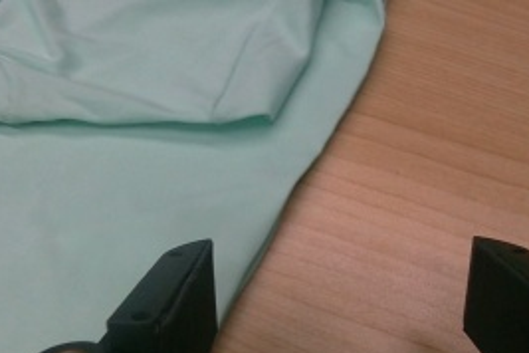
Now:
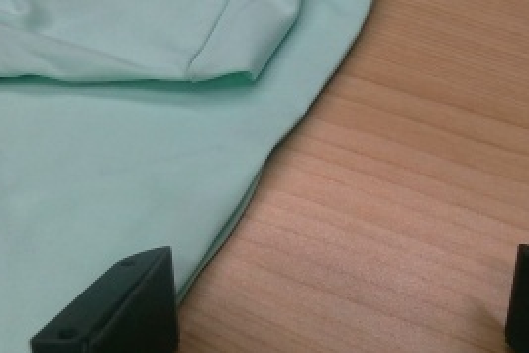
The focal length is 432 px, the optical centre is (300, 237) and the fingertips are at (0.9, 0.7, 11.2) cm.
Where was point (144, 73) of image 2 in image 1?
[172, 116]
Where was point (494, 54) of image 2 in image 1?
[491, 90]
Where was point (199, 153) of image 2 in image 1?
[226, 191]
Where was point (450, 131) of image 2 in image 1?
[453, 166]
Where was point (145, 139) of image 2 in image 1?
[176, 178]
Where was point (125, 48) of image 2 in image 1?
[153, 92]
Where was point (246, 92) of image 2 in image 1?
[266, 131]
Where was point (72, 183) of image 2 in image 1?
[111, 220]
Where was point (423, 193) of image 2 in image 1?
[429, 225]
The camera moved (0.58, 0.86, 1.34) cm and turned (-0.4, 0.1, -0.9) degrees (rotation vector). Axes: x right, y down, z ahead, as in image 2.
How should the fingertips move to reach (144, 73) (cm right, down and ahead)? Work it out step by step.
In image 1: (172, 116)
Lens distortion: small
Without the rotation = (172, 116) rotated by (0.4, -0.1, 0.9) degrees = (173, 111)
Shift in y = 111 - 73 = 38 px
Pixels from centre = 111 - 237 = -126 px
Depth = (focal length * move down - pixels from centre * move ahead) / shift = (432 * 0.86 - (-126) * 1.34) / 38 = (371.52 - (-168.84)) / 38 = 540.36 / 38 = 14.2 cm
Right of the camera = (x - centre x) * depth / focal length = (144 - 300) * 14.2 / 432 = -5.1 cm
Down from the camera = (y - centre y) * depth / focal length = (73 - 237) * 14.2 / 432 = -5.4 cm
From the fingertips = (right, down, depth) - fingertips = (-5.1, -5.4, 14.2) - (0.9, 0.7, 11.2) = (-6.0, -6.1, 3.0) cm
Would closing now pinch that exact spot? no
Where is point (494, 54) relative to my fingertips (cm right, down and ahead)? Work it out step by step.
In image 1: (491, 90)
Lens distortion: small
Without the rotation = (491, 90) rotated by (0.4, -0.1, 0.9) degrees = (493, 90)
Shift in y = 90 - 54 = 36 px
Pixels from centre = 90 - 237 = -147 px
Depth = (focal length * move down - pixels from centre * move ahead) / shift = (432 * 0.86 - (-147) * 1.34) / 36 = (371.52 - (-196.98)) / 36 = 568.5 / 36 = 15.8 cm
Right of the camera = (x - centre x) * depth / focal length = (494 - 300) * 15.8 / 432 = 7.1 cm
Down from the camera = (y - centre y) * depth / focal length = (54 - 237) * 15.8 / 432 = -6.7 cm
From the fingertips = (right, down, depth) - fingertips = (7.1, -6.7, 15.8) - (0.9, 0.7, 11.2) = (6.2, -7.4, 4.6) cm
Would closing now pinch that exact spot? no
